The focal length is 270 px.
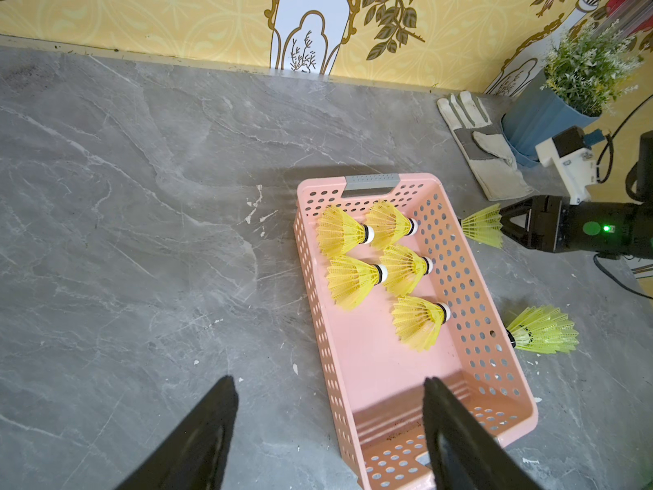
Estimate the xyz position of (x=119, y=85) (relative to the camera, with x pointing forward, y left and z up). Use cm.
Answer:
(38.0, 29.4, 21.3)

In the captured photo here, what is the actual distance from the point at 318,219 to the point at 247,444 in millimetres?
252

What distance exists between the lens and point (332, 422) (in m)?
0.307

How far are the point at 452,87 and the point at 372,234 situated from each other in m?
0.496

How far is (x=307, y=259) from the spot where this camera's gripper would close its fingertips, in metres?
0.230

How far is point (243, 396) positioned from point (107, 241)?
22.2 centimetres

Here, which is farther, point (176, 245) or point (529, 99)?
point (529, 99)

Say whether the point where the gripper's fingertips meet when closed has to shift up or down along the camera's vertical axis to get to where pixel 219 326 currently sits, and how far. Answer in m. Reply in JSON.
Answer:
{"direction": "down", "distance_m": 0.038}

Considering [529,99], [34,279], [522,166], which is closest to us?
[34,279]

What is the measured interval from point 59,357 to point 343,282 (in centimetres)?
29.3

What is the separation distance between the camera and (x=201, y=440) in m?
0.072

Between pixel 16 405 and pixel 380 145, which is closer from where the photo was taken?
pixel 16 405

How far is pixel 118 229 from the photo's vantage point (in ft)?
1.029

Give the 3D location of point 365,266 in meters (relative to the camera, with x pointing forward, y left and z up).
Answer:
(0.347, -0.050, -0.025)

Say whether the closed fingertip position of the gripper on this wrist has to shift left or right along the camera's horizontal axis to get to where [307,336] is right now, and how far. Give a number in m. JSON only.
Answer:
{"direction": "left", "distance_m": 0.022}

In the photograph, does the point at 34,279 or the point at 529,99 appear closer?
the point at 34,279

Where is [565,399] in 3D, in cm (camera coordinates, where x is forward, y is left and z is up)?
(41.1, -35.4, -21.3)

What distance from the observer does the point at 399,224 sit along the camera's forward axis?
37.6 cm

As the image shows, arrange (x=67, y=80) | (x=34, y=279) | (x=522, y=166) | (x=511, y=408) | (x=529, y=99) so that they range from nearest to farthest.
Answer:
(x=34, y=279) → (x=511, y=408) → (x=67, y=80) → (x=529, y=99) → (x=522, y=166)

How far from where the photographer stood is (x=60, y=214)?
30.2 centimetres

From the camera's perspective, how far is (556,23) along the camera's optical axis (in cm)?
57.2

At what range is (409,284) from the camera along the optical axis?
36.2cm

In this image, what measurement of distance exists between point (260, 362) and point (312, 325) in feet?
0.232

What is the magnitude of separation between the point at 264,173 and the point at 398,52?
0.379 m

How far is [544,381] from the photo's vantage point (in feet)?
1.348

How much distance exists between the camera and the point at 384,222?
15.23 inches

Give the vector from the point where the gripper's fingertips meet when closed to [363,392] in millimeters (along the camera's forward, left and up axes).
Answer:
(233, -44, -115)
